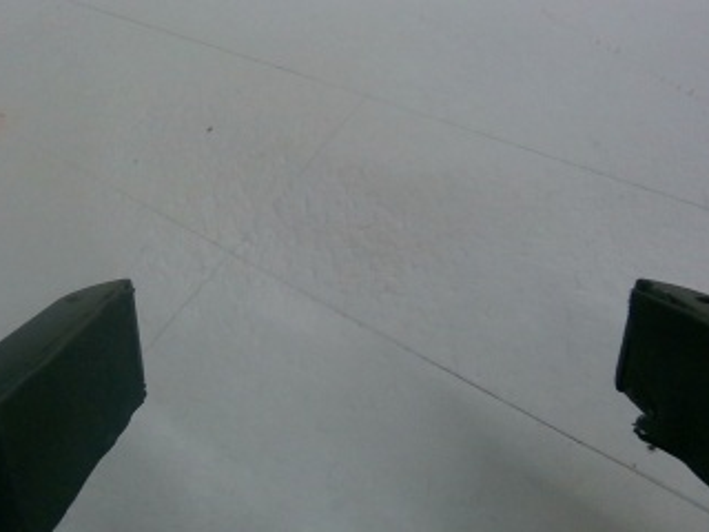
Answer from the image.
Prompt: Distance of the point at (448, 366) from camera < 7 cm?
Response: no

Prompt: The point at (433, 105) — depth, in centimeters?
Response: 20.6

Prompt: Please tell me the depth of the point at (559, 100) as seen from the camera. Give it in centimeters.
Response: 20.2

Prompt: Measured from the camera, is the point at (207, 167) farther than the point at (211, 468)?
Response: yes

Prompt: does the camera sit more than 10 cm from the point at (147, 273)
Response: yes

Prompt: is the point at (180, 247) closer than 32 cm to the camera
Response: yes

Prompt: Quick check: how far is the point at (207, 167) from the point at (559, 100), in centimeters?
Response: 14.8

